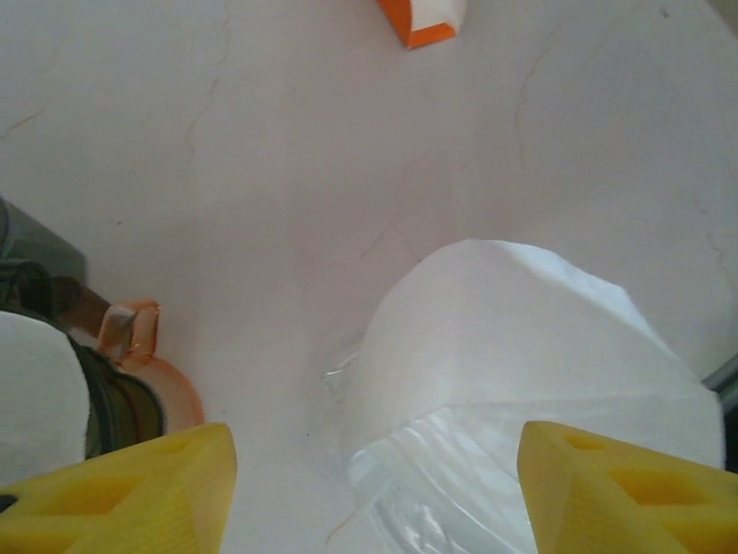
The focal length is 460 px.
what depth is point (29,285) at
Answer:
about 162 millimeters
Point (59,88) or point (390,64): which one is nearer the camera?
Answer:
point (59,88)
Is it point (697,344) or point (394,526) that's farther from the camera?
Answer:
point (697,344)
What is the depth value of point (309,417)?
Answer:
about 302 millimeters
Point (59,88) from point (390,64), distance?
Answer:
about 259 millimeters
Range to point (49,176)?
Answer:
about 315 millimeters
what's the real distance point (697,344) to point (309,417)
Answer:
about 318 millimeters
